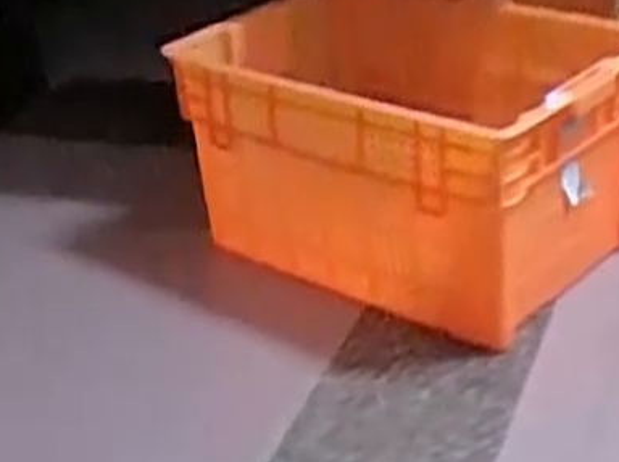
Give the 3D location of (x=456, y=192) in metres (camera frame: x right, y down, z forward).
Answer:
(0.179, -0.047, 1.517)

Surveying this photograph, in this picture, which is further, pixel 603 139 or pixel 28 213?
pixel 28 213

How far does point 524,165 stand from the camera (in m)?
1.524

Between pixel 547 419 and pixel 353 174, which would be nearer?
pixel 547 419

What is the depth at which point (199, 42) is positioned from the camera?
1797 millimetres

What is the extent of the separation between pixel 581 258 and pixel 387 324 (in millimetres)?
282

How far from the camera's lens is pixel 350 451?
4.753 feet

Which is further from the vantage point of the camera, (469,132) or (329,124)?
(329,124)

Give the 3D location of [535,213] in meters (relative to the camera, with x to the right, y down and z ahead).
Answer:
(0.292, -0.023, 1.611)

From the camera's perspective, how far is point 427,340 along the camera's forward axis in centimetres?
168.9

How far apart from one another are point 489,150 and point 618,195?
12.44 inches

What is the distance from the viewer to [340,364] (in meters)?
1.636

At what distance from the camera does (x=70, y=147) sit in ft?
7.204

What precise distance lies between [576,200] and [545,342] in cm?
22.0

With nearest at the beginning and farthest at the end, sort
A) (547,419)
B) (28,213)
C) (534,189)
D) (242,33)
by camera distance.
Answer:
(547,419)
(534,189)
(242,33)
(28,213)

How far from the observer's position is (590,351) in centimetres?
149.3

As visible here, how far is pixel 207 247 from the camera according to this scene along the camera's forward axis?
207.1cm

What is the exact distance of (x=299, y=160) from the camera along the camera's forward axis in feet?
5.627

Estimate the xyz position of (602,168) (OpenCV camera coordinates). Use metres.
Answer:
(0.383, -0.082, 1.638)

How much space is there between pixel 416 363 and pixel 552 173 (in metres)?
0.297

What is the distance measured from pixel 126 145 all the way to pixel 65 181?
0.239m

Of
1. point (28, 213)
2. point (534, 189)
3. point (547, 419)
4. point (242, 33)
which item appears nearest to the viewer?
point (547, 419)

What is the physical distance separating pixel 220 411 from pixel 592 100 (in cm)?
62.6
